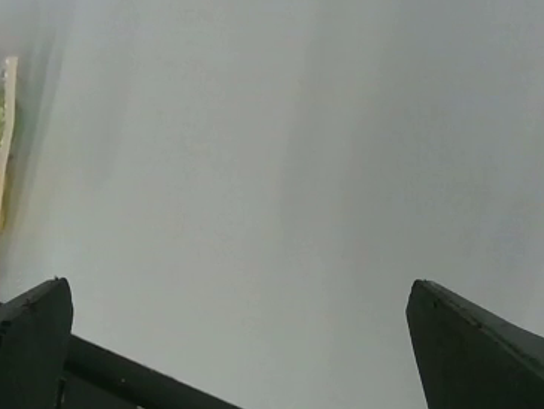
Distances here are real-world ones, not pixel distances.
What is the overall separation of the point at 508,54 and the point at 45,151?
48.7cm

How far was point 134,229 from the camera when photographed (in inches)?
23.36

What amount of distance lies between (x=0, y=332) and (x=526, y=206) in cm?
39.9

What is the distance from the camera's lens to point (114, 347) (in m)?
0.60

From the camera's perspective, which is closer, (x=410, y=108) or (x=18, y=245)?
(x=410, y=108)

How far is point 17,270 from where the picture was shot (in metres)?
0.67

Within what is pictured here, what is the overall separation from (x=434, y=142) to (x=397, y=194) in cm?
4.9

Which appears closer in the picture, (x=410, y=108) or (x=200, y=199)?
(x=410, y=108)

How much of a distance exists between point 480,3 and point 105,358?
0.49 m

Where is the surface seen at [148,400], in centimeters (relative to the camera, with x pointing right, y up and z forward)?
(-12.6, -19.9, 58.0)

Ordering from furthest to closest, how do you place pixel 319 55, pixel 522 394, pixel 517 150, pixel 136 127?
pixel 136 127 > pixel 319 55 > pixel 517 150 > pixel 522 394

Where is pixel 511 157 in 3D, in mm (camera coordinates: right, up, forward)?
(175, 34, 434)

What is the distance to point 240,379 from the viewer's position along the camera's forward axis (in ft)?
1.74

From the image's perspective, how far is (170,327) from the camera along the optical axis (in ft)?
1.86

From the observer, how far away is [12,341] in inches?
4.28

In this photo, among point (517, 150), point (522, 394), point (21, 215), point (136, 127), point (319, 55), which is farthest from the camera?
point (21, 215)

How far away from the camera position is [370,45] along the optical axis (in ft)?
1.60

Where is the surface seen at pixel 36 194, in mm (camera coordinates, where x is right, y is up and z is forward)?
(-272, 11, 660)

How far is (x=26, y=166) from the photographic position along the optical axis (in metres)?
0.67

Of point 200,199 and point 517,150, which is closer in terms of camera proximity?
point 517,150

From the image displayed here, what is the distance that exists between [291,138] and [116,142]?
202 millimetres

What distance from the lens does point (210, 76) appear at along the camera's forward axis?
0.56m

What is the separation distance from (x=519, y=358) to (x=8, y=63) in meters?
0.66
